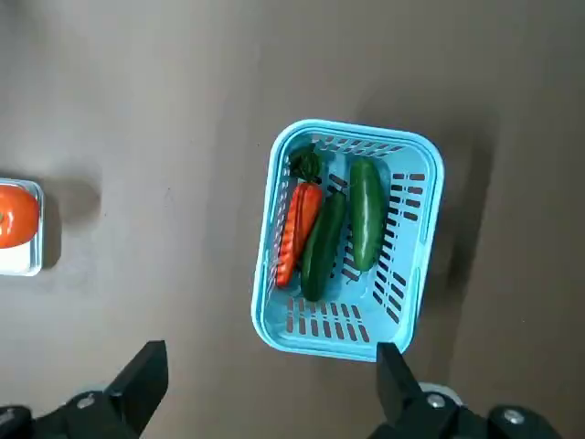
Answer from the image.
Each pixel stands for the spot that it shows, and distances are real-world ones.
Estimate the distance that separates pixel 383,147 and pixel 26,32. 0.541 metres
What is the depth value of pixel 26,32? About 0.516 metres.
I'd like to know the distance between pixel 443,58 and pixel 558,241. I get 0.349 metres.
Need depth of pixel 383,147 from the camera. Depth: 0.452 metres.
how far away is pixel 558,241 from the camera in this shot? About 0.571 metres from the camera.
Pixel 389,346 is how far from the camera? Maybe 0.135 metres.
